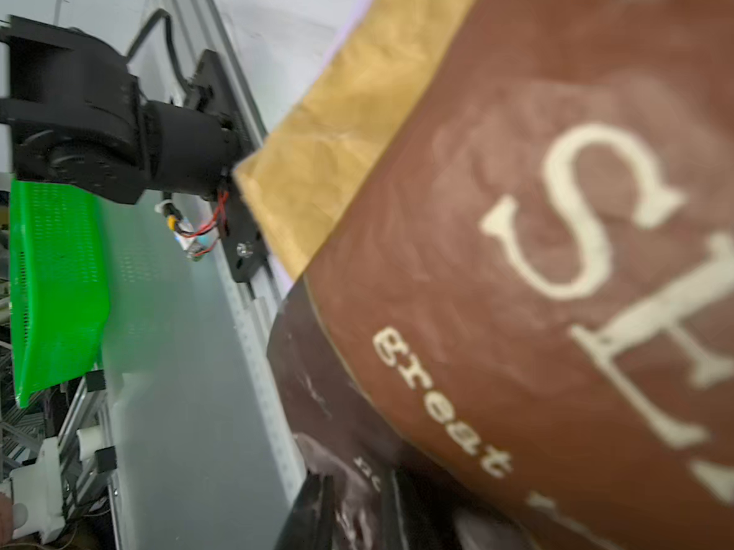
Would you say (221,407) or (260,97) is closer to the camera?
(260,97)

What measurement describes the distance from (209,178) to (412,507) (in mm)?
298

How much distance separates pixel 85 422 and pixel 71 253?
273mm

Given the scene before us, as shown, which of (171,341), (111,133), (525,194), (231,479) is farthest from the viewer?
(171,341)

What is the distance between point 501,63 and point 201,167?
0.303m

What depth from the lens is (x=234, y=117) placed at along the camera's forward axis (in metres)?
0.324

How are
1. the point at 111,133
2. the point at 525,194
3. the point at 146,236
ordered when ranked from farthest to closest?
1. the point at 146,236
2. the point at 111,133
3. the point at 525,194

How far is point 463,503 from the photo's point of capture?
0.267 ft

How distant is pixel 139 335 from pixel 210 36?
338 mm

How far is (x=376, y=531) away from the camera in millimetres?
91

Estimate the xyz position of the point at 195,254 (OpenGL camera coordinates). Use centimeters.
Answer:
(-15.6, 1.8, -37.4)

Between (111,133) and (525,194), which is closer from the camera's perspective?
(525,194)

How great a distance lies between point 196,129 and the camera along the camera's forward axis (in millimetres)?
305

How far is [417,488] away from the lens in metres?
0.087

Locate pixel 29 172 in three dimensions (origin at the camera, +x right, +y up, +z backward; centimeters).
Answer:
(-20.5, 5.8, -24.5)

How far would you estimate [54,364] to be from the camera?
1.962 feet

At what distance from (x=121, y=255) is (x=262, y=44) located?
386mm

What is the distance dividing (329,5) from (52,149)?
0.608ft

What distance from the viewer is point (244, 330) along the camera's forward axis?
0.335m

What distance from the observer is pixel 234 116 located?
1.066 ft

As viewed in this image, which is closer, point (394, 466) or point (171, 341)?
point (394, 466)

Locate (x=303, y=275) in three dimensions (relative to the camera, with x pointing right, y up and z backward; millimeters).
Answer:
(-15, 0, -97)

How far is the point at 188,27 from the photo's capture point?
0.411 meters
